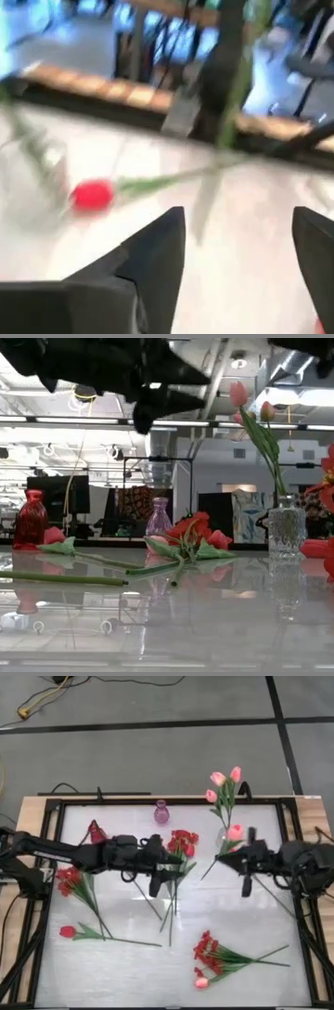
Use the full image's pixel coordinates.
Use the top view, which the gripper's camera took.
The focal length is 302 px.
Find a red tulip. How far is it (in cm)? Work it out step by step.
Location: (93, 194)
Endpoints: (90, 180), (94, 213)
Apparent span = √((94 - 90)² + (213 - 180)²) = 33 px
Actual span ≈ 4.1 cm
Depth = focal length × actual span / apparent span = 302 × 4.1 / 33 = 37.5 cm
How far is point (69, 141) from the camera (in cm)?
46.5
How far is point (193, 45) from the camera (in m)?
2.46
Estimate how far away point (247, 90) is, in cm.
49.1
